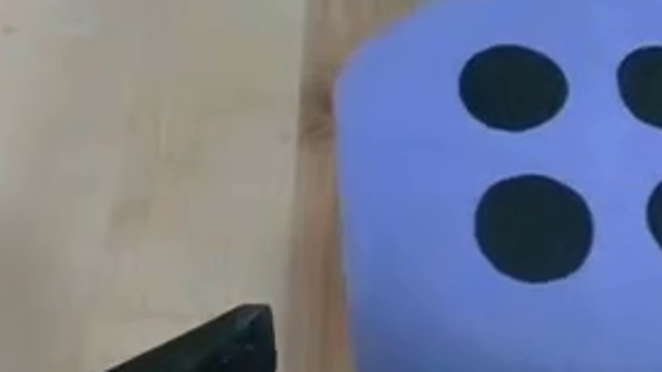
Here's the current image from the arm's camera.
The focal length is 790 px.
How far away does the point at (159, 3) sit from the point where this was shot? 24.6cm.
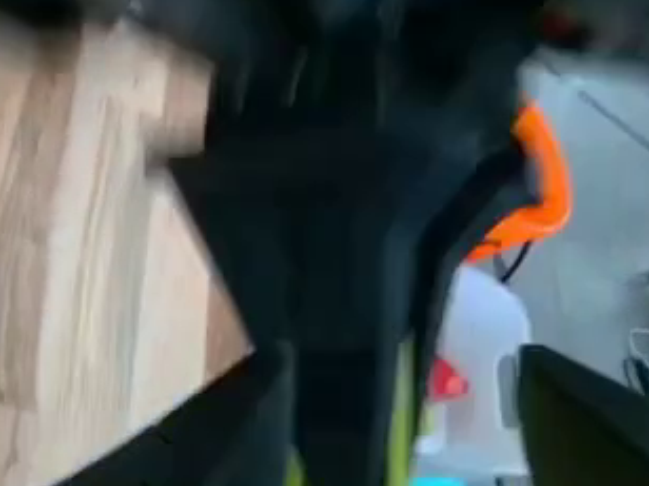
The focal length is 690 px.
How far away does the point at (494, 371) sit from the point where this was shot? 50.8cm.
